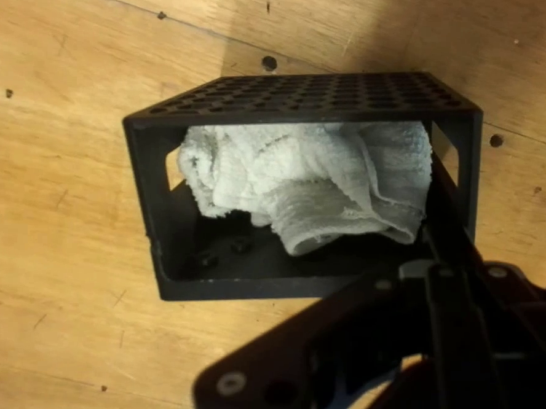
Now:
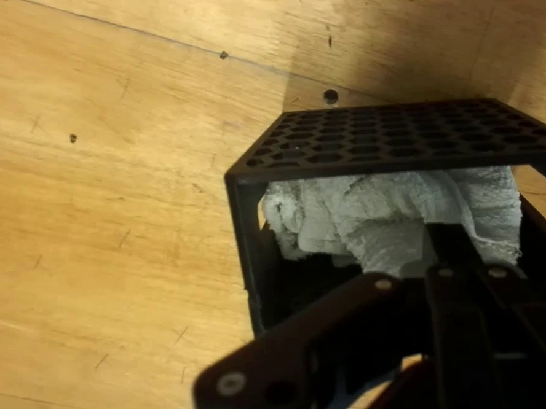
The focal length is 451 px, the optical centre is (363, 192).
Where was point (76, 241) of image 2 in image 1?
[13, 198]
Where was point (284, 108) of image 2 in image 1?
[223, 72]
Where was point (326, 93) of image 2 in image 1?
[265, 60]
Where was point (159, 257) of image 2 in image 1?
[97, 218]
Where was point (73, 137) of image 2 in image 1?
[9, 92]
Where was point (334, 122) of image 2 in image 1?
[263, 85]
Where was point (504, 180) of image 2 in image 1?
[415, 145]
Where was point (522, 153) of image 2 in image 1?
[413, 110]
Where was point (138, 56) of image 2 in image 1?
[75, 12]
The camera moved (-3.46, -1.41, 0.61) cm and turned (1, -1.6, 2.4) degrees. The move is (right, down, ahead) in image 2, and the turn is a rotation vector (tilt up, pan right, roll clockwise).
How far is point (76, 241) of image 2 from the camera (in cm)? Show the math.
In image 1: (13, 198)
Lens distortion: small
Without the rotation = (13, 198) rotated by (-1, 1.6, -2.4) degrees = (33, 220)
Disparity in x = 33 - 76 = -43 px
Pixels from centre = 33 - 363 = -330 px
Depth = (focal length * move right - pixels from centre * move ahead) / disparity = (451 * (-3.46) - (-330) * 0.61) / (-43) = (-1560.46 - (-201.3)) / (-43) = -1359.16 / (-43) = 31.6 cm
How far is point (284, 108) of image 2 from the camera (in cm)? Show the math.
In image 1: (223, 72)
Lens distortion: small
Without the rotation = (223, 72) rotated by (-1, 1.6, -2.4) degrees = (233, 87)
Disparity in x = 233 - 284 = -51 px
Pixels from centre = 233 - 363 = -130 px
Depth = (focal length * move right - pixels from centre * move ahead) / disparity = (451 * (-3.46) - (-130) * 0.61) / (-51) = (-1560.46 - (-79.3)) / (-51) = -1481.16 / (-51) = 29.0 cm
